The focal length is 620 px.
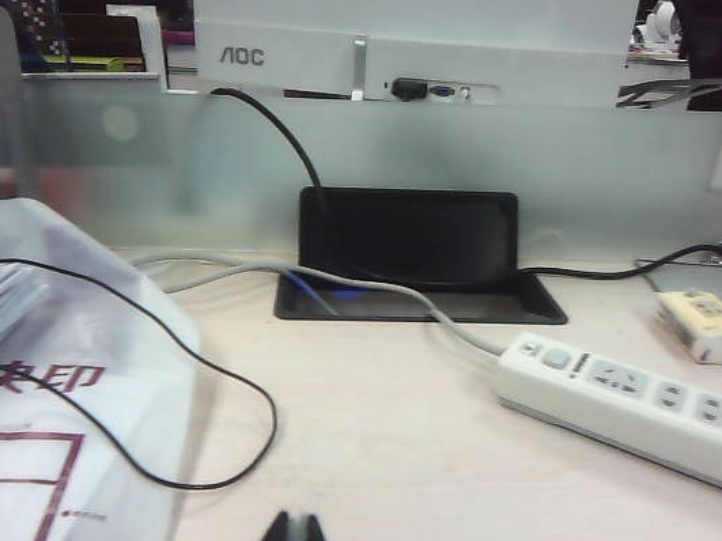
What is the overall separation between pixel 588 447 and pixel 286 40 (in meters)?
0.61

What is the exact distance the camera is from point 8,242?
1.549 feet

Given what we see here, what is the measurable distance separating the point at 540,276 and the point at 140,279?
1.299 ft

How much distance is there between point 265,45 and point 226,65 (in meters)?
0.06

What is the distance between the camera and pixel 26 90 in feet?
1.94

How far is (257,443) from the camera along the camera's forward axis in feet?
1.27

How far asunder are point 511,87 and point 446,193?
0.20m

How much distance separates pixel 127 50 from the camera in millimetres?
835

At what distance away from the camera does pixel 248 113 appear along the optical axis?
23.84 inches

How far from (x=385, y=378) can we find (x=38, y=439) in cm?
23.0

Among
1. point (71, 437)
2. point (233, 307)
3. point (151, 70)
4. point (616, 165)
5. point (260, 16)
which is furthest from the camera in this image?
point (151, 70)

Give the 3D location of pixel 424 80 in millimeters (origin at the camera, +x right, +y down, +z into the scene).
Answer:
(78, -232, 760)

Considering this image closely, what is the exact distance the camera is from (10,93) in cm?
56.6

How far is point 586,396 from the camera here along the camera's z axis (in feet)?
1.30

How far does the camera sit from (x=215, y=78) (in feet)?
2.70

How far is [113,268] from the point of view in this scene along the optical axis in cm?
46.9

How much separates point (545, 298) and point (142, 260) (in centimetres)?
39.9

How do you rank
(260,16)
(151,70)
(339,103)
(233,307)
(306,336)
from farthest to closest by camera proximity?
(151,70) > (260,16) > (339,103) > (233,307) > (306,336)

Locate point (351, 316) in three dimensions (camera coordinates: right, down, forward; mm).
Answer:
(-8, 40, 543)

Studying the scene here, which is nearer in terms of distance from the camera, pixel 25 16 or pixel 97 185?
pixel 97 185

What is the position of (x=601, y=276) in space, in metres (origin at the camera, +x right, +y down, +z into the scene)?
(0.248, 0.006, 0.641)

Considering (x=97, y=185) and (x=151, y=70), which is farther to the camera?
(x=151, y=70)

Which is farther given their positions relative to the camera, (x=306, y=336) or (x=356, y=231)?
(x=356, y=231)
